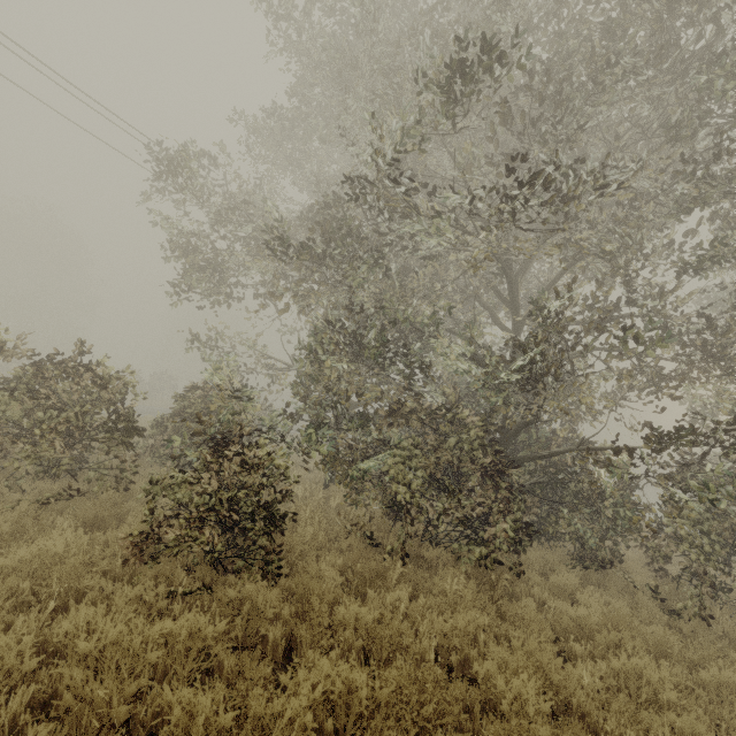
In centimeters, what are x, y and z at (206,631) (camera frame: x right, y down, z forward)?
(-160, 262, 365)

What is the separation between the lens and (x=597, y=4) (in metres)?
5.91

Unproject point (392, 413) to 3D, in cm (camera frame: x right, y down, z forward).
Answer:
(49, 89, 722)

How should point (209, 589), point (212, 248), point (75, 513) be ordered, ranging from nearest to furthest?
point (209, 589)
point (75, 513)
point (212, 248)

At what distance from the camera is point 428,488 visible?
7992 millimetres

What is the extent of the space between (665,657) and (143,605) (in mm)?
7351

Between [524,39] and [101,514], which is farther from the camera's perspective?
[524,39]

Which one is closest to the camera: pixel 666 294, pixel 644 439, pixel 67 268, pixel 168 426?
pixel 644 439

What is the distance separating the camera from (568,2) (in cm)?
626

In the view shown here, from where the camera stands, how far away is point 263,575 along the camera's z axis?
5.20 m

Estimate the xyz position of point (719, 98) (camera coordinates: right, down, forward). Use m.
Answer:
(4.40, -3.38, 4.61)

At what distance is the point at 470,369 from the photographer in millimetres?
6047

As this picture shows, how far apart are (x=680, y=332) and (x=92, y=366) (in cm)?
1106

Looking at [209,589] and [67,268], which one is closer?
[209,589]

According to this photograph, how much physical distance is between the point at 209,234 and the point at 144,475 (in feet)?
22.9

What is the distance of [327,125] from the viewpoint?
1135cm

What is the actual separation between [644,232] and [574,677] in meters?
6.26
